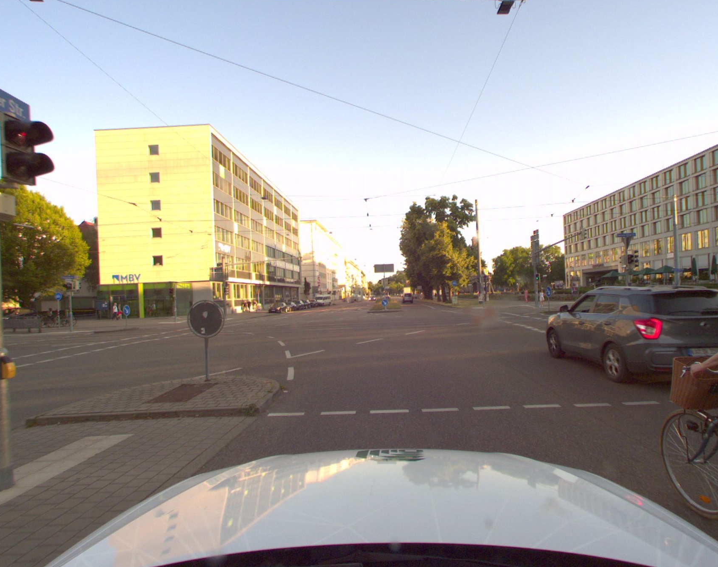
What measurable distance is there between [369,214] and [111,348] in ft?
38.5

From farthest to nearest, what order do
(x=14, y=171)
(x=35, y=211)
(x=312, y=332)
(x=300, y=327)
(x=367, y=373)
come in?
1. (x=35, y=211)
2. (x=300, y=327)
3. (x=312, y=332)
4. (x=367, y=373)
5. (x=14, y=171)

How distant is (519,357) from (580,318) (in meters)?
1.93

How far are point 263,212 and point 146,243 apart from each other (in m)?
23.5

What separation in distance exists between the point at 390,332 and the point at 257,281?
52.6 meters

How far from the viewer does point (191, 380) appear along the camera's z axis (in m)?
7.81

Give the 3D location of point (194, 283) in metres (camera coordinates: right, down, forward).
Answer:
(-19.47, 0.08, 50.73)

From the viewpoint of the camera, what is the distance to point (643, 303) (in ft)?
20.3

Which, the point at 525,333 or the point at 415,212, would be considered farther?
the point at 415,212

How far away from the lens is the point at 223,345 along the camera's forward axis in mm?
14462

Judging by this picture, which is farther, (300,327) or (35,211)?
(35,211)

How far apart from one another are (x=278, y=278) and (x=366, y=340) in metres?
66.9

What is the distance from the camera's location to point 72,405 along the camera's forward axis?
6334 millimetres

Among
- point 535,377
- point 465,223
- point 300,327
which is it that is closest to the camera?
point 535,377

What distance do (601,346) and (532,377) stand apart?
4.55ft

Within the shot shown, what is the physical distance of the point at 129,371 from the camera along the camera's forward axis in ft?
33.3

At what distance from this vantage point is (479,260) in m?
47.3

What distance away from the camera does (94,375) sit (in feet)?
32.1

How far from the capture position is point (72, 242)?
49.1 metres

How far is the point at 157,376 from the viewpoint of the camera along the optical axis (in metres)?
9.12

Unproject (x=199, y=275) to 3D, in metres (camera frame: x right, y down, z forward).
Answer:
(-18.63, -0.95, 50.18)

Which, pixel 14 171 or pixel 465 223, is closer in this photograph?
pixel 14 171

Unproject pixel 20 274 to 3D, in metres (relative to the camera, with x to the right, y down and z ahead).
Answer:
(-34.01, -0.85, 44.01)
